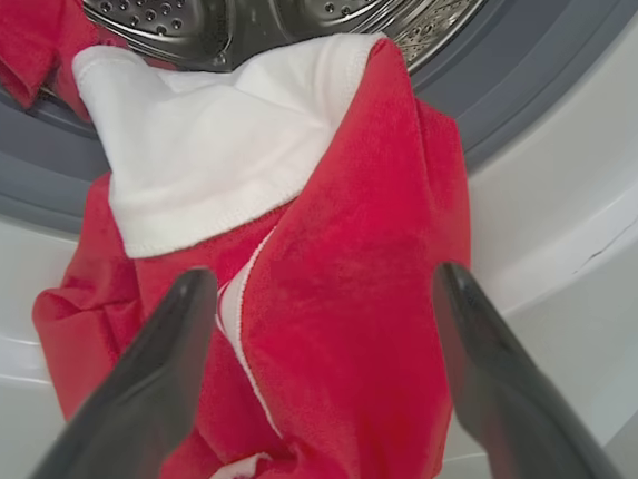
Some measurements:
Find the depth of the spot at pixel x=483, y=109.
About 219 mm from the camera.
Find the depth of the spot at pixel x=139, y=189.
About 179 mm from the camera.
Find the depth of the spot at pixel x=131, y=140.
About 182 mm from the camera.
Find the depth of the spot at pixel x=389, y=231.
About 178 mm from the camera.
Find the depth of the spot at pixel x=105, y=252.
About 204 mm from the camera.
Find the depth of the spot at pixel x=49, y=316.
About 218 mm from the camera.
